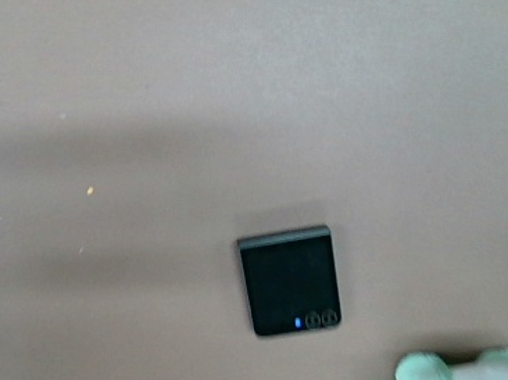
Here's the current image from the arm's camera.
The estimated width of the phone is 7.0 cm.
